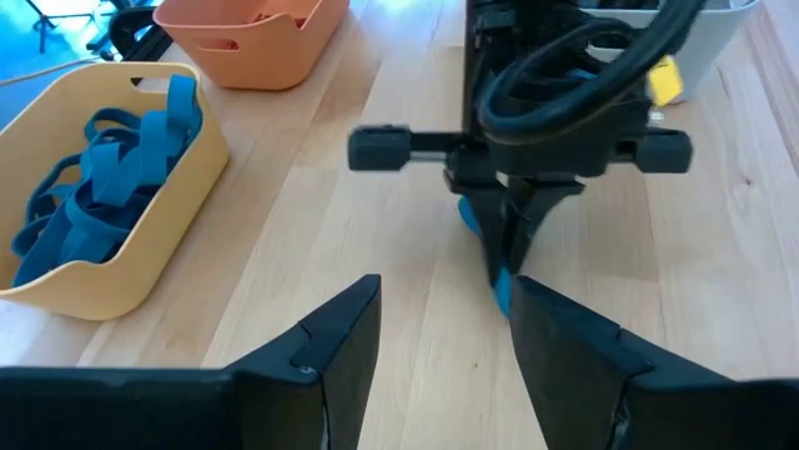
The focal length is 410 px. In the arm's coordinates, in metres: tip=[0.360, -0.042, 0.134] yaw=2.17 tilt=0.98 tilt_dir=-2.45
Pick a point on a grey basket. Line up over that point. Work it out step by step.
Grey basket: at (712, 33)
Where the gripper would land: (456, 414)
Offset right in the picture: about 0.189 m
Offset up in the picture: about 0.214 m
Picture right, in the arm's axes = (cos(yaw), sin(yaw)) = (cos(2.17), sin(2.17)) = (-0.564, 0.826)
Picture up, in the arm's axes = (-sin(yaw), cos(yaw)) = (-0.826, -0.564)
Move = offset right * picture right + offset up * picture up = 0.189 * (-0.564, 0.826) + 0.214 * (-0.826, -0.564) = (-0.283, 0.035) m
New position = tip + move = (0.360, -0.042) + (-0.283, 0.035) = (0.077, -0.007) m
Length of the move = sqrt((-0.283)^2 + 0.035^2) = 0.285 m
Lined up already (within 0.02 m)? 0.285 >= 0.02, so no
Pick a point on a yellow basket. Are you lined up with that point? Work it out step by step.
Yellow basket: at (90, 291)
Where the gripper would land: (456, 414)
Offset right in the picture: about -0.223 m
Offset up in the picture: about 0.067 m
Picture right, in the arm's axes = (cos(yaw), sin(yaw)) = (cos(2.17), sin(2.17)) = (-0.564, 0.826)
Picture up, in the arm's axes = (-sin(yaw), cos(yaw)) = (-0.826, -0.564)
Move = offset right * picture right + offset up * picture up = -0.223 * (-0.564, 0.826) + 0.067 * (-0.826, -0.564) = (0.070, -0.222) m
New position = tip + move = (0.360, -0.042) + (0.070, -0.222) = (0.430, -0.264) m
Length of the move = sqrt(0.070^2 + (-0.222)^2) = 0.233 m
Lined up (within 0.02 m)? 0.233 >= 0.02, so no
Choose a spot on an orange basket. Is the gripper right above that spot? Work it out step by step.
Orange basket: at (254, 41)
Where the gripper would land: (456, 414)
Offset right in the picture: about -0.154 m
Offset up in the picture: about 0.297 m
Picture right, in the arm's axes = (cos(yaw), sin(yaw)) = (cos(2.17), sin(2.17)) = (-0.564, 0.826)
Picture up, in the arm's axes = (-sin(yaw), cos(yaw)) = (-0.826, -0.564)
Move = offset right * picture right + offset up * picture up = -0.154 * (-0.564, 0.826) + 0.297 * (-0.826, -0.564) = (-0.158, -0.295) m
New position = tip + move = (0.360, -0.042) + (-0.158, -0.295) = (0.202, -0.337) m
Length of the move = sqrt((-0.158)^2 + (-0.295)^2) = 0.335 m
Lined up (within 0.02 m)? 0.335 >= 0.02, so no
